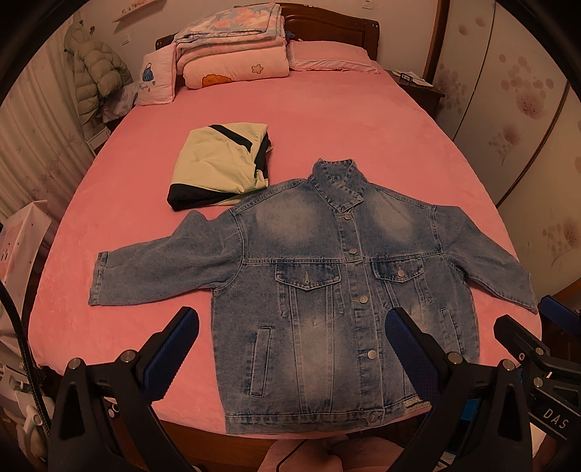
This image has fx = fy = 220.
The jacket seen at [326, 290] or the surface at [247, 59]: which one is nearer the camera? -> The jacket seen at [326, 290].
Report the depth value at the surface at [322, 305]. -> Approximately 406 mm.
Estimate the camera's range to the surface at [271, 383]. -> Approximately 328 mm.
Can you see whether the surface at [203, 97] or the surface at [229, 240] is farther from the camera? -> The surface at [203, 97].
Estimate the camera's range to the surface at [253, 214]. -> Approximately 519 mm.
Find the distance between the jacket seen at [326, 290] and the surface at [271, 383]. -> Approximately 206 mm.
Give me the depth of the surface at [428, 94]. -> Approximately 1220 mm.
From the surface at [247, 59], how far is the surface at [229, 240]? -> Approximately 1123 mm.
